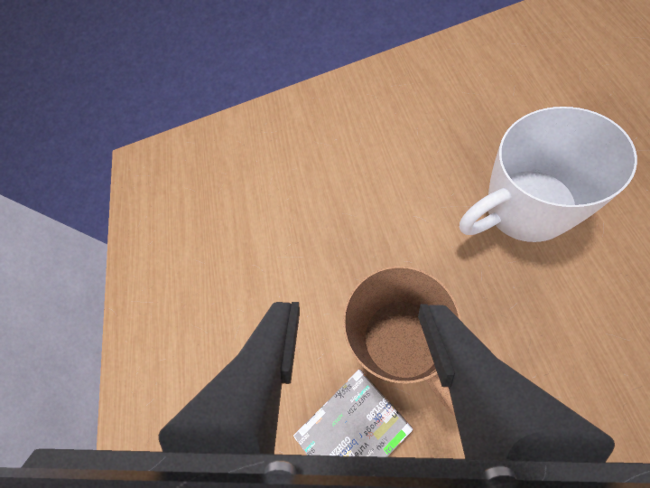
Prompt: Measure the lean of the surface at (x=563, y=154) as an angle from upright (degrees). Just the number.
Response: 6

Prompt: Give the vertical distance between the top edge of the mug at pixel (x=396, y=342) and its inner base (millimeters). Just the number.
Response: 86

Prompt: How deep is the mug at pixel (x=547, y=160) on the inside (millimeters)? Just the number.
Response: 74

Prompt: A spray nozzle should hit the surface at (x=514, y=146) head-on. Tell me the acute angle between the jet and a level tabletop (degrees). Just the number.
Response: 4

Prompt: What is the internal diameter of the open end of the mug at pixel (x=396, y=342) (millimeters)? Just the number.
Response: 68

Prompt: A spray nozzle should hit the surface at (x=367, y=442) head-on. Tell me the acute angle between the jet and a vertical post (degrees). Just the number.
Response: 0

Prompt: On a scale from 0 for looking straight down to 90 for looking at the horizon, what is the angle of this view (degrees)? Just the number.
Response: 26

